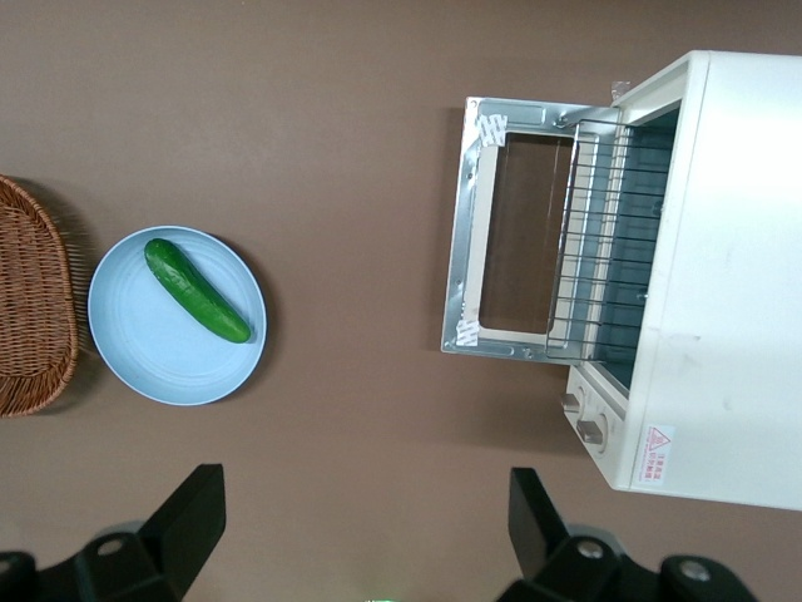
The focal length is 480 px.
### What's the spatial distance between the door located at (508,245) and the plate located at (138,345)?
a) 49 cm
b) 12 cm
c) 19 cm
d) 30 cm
a) 49 cm

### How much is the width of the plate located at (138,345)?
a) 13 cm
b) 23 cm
b) 23 cm

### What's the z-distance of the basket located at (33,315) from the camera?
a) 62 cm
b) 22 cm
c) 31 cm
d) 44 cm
a) 62 cm

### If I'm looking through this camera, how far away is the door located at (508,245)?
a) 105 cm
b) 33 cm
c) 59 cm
c) 59 cm

